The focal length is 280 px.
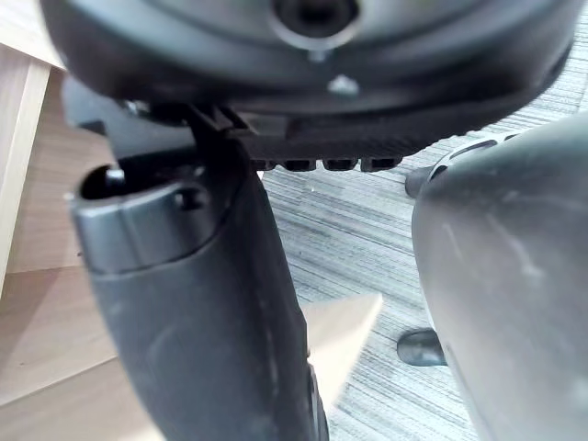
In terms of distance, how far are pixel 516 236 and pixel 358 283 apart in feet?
1.60

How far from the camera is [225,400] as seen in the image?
0.199 ft

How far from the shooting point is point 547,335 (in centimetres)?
11.4

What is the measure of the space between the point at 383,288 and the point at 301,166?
529mm

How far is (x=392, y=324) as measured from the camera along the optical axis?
1.901 feet

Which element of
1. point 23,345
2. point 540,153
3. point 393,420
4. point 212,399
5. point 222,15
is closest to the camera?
point 222,15

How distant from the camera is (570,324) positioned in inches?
4.12

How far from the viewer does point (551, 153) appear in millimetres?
123

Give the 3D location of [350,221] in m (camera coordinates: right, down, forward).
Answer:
(0.110, -0.005, 0.606)

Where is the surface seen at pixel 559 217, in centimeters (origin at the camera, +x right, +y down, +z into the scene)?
(10.4, -0.3, 11.0)

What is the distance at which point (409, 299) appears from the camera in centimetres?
56.8

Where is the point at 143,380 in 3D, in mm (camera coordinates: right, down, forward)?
(-32, 32, 57)

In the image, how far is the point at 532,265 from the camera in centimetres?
12.0

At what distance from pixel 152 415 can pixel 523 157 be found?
0.18 meters

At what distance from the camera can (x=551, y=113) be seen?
1.614 ft

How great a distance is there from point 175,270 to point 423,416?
698 mm

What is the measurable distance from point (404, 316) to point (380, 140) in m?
0.58

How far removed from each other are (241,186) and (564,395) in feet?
0.49

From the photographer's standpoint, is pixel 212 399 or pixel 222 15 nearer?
pixel 222 15

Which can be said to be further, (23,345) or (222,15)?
(23,345)

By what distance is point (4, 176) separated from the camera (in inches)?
10.16

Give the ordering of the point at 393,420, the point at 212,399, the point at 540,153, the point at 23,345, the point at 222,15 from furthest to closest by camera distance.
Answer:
the point at 393,420
the point at 23,345
the point at 540,153
the point at 212,399
the point at 222,15

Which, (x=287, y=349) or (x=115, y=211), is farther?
(x=287, y=349)
